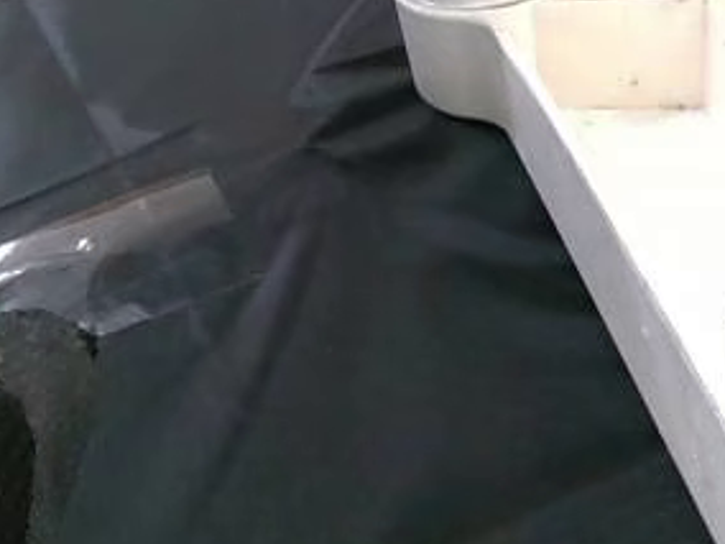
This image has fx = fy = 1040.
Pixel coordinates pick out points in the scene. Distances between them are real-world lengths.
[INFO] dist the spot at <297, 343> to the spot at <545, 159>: 9cm
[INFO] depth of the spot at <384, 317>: 29cm
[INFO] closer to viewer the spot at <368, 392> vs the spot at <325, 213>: The spot at <368, 392>
